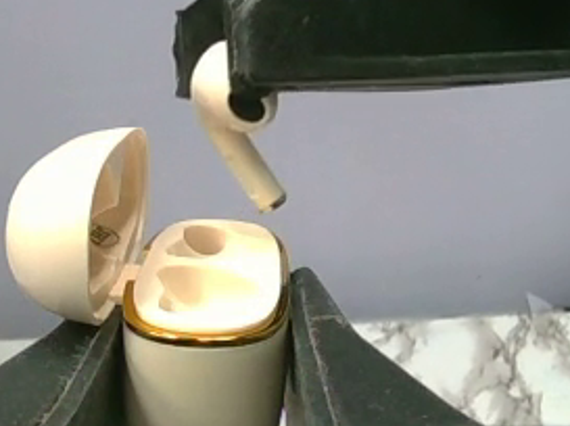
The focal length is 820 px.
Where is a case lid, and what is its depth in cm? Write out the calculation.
Pixel: (78, 207)
Edge pixels: (77, 138), (77, 320)
Apparent size = 320 − 138 = 182 px
Real size ≈ 2.5 cm
Depth = focal length × real size / apparent size = 820 × 2.5 / 182 = 11.3 cm
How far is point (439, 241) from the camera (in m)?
0.76
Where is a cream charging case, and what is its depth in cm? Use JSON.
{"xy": [203, 297], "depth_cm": 11.1}
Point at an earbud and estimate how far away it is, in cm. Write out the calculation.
Pixel: (230, 115)
Edge pixels: (216, 144), (276, 107)
Apparent size = √((276 − 216)² + (144 − 107)²) = 70 px
Real size ≈ 1.2 cm
Depth = focal length × real size / apparent size = 820 × 1.2 / 70 = 14.1 cm
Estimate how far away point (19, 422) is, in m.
0.08
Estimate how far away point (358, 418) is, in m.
0.08
